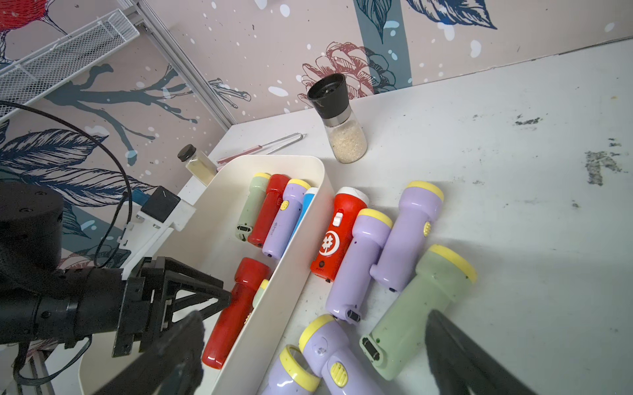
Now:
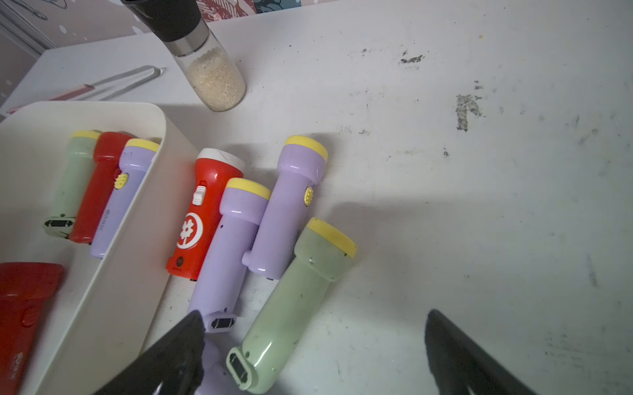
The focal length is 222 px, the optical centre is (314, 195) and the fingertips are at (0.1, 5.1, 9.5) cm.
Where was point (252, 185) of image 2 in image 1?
[380, 215]
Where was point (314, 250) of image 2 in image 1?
[438, 268]
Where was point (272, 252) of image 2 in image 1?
[395, 268]
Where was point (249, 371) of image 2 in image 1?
[381, 353]
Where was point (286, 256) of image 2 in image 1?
[407, 273]
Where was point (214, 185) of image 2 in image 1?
[349, 213]
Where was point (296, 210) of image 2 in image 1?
[416, 238]
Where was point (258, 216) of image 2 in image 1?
[383, 240]
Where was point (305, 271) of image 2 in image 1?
[428, 285]
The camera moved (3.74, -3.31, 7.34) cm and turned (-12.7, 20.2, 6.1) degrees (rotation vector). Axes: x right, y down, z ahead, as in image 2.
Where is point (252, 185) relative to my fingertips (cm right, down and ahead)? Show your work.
Match in image 1: (380, 215)
Lens distortion: small
With the camera's turn undone = (380, 215) rotated by (12.7, -20.2, -6.1) degrees = (299, 163)
Parallax in x = 299 - 252 = 47 px
Pixels from centre = 299 - 314 = -15 px
Depth = (focal length × move right - pixels from centre × move ahead) / parallax = (222 × 3.74 - (-15) × 7.34) / 47 = (830.28 - (-110.1)) / 47 = 940.38 / 47 = 20.0 cm
Right of the camera = (x - centre x) × depth / focal length = (252 - 314) × 20.0 / 222 = -5.6 cm
Down from the camera = (y - centre y) × depth / focal length = (185 - 195) × 20.0 / 222 = -0.9 cm
Offset = (right, down, depth) - fingertips = (-5.6, -0.9, 20.0) - (0.1, 5.1, 9.5) = (-5.7, -6.0, 10.5) cm
Between the fingers? no
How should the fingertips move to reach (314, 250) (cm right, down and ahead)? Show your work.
Match in image 1: (438, 268)
Lens distortion: small
With the camera's turn undone = (438, 268) rotated by (12.7, -20.2, -6.1) degrees = (350, 203)
Parallax in y = 203 - 250 = -47 px
Pixels from centre = 203 - 195 = 8 px
Depth = (focal length × move down - pixels from centre × move ahead) / parallax = (222 × (-3.31) - 8 × 7.34) / (-47) = (-734.82 - 58.72) / (-47) = -793.54 / (-47) = 16.9 cm
Right of the camera ≈ 0.0 cm
Down from the camera ≈ 3.9 cm
Offset = (right, down, depth) - fingertips = (0.0, 3.9, 16.9) - (0.1, 5.1, 9.5) = (-0.1, -1.2, 7.4) cm
Between the fingers? no
